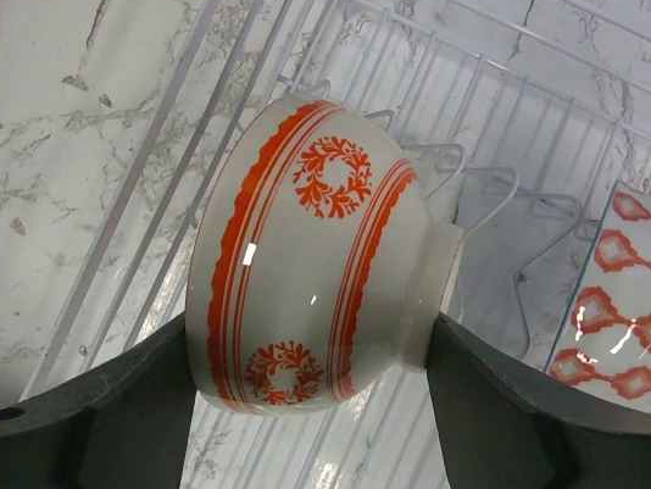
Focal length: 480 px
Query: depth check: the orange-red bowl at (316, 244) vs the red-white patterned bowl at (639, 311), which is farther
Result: The red-white patterned bowl.
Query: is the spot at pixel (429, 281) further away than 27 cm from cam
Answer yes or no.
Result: No.
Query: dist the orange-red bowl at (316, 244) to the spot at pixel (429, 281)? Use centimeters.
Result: Roughly 3.7 cm.
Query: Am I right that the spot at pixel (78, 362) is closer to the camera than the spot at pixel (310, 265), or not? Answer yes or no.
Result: No.
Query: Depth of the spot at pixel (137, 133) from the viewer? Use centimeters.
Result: Roughly 28.4 cm.
